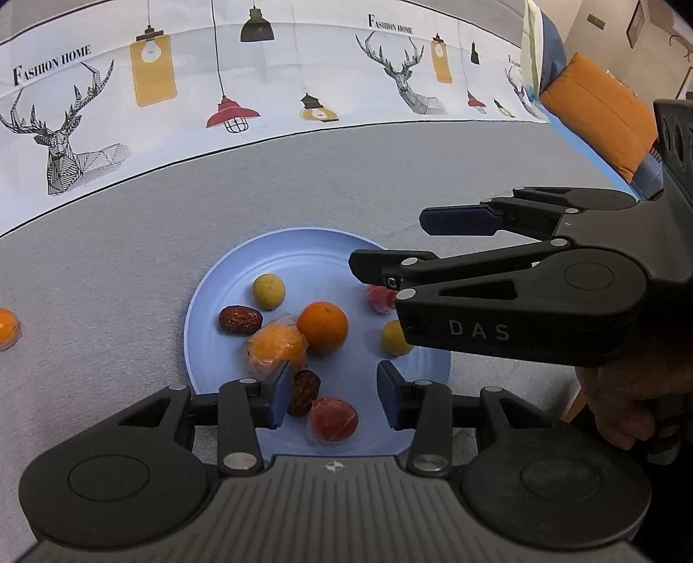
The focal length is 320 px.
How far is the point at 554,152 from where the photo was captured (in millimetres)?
693

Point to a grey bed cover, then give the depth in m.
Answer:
(129, 242), 0.264 m

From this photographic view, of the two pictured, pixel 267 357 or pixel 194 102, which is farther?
pixel 194 102

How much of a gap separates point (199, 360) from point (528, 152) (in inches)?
30.42

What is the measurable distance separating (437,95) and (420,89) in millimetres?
52

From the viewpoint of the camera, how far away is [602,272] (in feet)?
0.26

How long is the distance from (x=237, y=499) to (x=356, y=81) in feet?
2.04

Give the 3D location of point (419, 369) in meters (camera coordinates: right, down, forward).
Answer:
(0.065, 0.064, 0.248)

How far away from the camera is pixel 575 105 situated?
2.927 feet

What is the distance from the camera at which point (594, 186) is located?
0.66 m

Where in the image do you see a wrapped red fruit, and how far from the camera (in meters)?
[333,419], 0.191 meters

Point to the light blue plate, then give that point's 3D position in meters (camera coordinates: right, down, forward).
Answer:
[302,247], at (-0.031, -0.037, 0.283)

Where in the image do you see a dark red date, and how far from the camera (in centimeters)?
(304, 391), 20.7 centimeters

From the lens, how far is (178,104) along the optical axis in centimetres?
36.0

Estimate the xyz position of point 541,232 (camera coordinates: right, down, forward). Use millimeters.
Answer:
(109, -30, 146)

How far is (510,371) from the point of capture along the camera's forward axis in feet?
0.88

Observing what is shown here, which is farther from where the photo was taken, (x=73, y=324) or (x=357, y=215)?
(x=357, y=215)

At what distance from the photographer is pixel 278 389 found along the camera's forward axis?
10.6 cm

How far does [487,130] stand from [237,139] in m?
0.56

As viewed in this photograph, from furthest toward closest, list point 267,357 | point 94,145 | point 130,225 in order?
point 94,145 > point 130,225 > point 267,357

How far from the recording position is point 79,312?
0.695 ft
